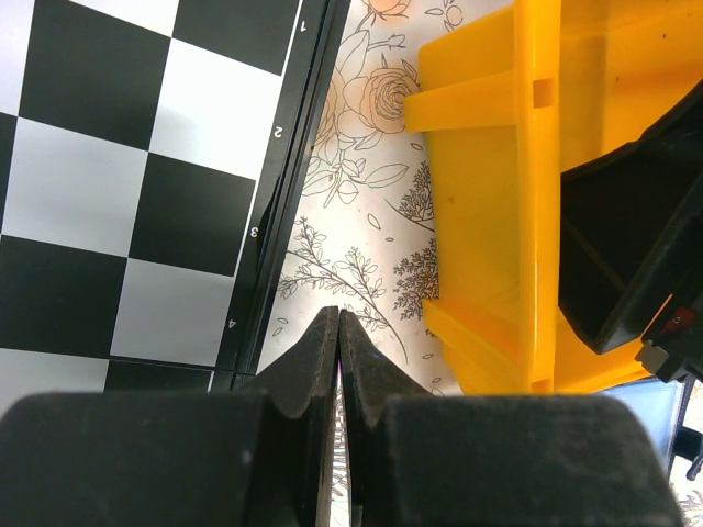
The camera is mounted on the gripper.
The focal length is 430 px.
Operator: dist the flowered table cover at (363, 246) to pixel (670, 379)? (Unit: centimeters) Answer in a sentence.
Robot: A string stretched from the flowered table cover at (363, 246) to pixel (670, 379) would measure 12 centimeters.
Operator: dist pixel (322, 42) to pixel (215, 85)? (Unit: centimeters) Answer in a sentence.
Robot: A string stretched from pixel (322, 42) to pixel (215, 85) would measure 4 centimeters.
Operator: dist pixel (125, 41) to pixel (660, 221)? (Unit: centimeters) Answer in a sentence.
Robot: A string stretched from pixel (125, 41) to pixel (660, 221) would measure 17 centimeters.
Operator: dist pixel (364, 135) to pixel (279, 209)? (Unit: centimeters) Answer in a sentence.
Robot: A string stretched from pixel (364, 135) to pixel (279, 209) would measure 5 centimeters.
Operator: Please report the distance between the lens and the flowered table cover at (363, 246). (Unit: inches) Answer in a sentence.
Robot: Relative to the camera, the flowered table cover at (363, 246) sits at a depth of 7 inches.
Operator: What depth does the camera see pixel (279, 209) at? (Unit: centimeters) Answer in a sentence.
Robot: Pixel (279, 209) sits 15 centimeters from the camera.
